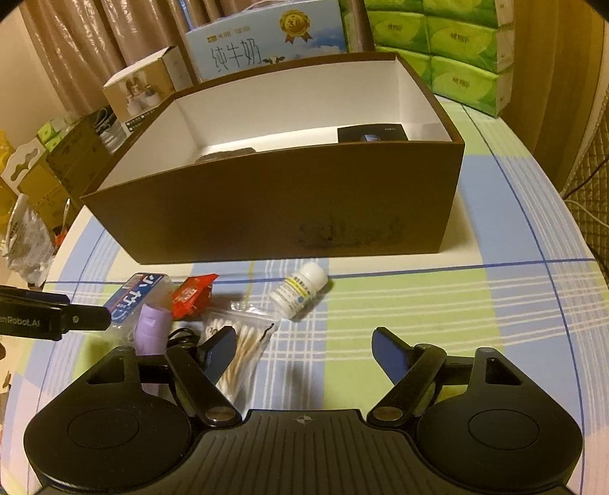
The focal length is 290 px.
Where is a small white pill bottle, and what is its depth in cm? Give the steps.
Location: (303, 284)
Opposite edges: (287, 277), (310, 300)
Span in pixels = sqrt((310 - 287)^2 + (300 - 277)^2) = 33 px
Actual span: about 2.7 cm
Distance = focal length * actual span / span in pixels = 290 * 2.7 / 33 = 23.7 cm
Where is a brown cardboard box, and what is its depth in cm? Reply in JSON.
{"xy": [305, 196], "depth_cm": 20.4}
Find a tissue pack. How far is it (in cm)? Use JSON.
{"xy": [483, 90], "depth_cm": 33.3}
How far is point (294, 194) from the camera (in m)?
0.203
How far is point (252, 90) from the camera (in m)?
0.355
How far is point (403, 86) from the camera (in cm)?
30.0
